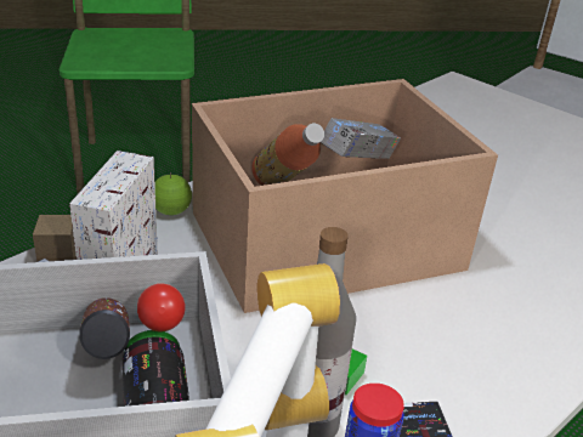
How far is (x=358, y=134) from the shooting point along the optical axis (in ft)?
3.798

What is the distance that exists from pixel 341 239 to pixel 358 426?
0.687ft

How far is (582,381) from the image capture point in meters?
1.098

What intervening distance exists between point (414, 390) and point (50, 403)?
50.0 centimetres

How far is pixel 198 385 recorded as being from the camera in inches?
40.31

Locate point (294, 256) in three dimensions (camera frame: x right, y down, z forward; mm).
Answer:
(4, 58, 1145)

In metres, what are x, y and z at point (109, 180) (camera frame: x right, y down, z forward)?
(-0.268, -0.057, 1.103)

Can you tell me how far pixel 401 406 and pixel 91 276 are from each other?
0.481m

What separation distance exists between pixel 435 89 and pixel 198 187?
85.3 cm

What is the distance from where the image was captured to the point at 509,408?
1.043 metres

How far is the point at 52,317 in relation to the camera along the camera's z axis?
1.085 meters

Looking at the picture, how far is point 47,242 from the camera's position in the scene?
1.203 m

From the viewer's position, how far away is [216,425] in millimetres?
627

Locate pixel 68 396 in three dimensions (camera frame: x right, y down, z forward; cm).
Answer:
(-30.1, 24.0, 98.7)

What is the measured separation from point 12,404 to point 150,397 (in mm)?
218

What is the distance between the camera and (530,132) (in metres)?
1.769

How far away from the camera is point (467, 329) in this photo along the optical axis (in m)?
1.176
